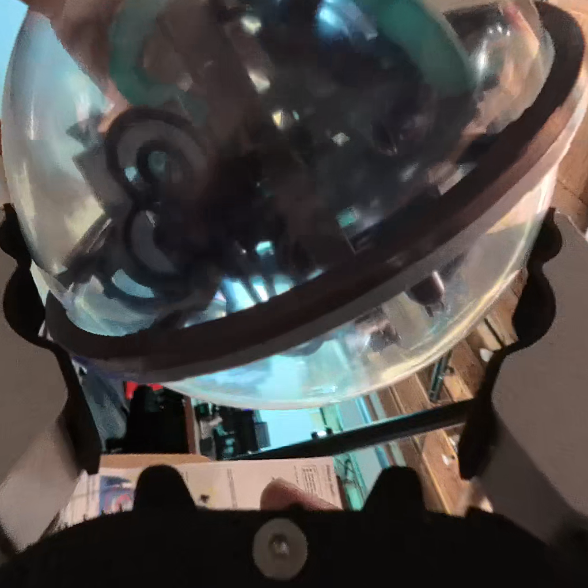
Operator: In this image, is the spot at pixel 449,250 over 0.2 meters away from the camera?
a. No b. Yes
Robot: a. No
